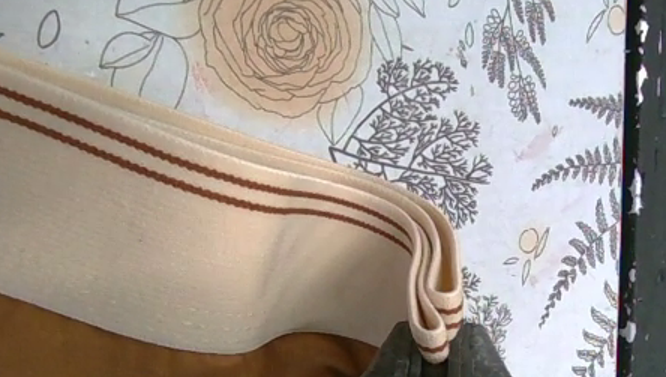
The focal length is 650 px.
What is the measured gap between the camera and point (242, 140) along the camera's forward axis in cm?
14.3

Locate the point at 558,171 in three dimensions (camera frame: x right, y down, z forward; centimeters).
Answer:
(6.8, -0.5, 18.9)

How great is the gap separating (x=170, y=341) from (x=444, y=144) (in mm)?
85

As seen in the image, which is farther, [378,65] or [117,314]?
[378,65]

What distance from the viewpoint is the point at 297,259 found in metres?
0.145

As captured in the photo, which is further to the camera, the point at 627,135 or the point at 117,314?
the point at 627,135

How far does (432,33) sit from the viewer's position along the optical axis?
0.560 ft

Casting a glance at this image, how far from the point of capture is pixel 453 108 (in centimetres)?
17.5

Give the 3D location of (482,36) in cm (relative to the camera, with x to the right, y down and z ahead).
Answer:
(4.1, -4.1, 17.6)

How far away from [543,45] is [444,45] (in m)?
0.033

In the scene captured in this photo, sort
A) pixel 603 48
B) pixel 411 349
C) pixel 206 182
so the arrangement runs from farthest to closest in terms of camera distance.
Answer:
pixel 603 48 → pixel 206 182 → pixel 411 349

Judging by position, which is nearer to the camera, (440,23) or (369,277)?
(369,277)

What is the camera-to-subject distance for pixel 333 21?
0.161 meters

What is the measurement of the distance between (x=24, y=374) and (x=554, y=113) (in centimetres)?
14.7

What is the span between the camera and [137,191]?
0.135 m

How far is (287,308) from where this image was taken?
0.148m

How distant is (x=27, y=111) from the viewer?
129 mm

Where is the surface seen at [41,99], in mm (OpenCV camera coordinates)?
(-51, -15, 129)

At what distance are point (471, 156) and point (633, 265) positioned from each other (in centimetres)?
7.5

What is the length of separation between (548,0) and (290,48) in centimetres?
7.7

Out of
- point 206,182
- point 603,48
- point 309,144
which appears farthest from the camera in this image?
point 603,48

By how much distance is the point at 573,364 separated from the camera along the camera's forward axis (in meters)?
0.198

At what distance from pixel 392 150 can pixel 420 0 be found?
0.127 ft
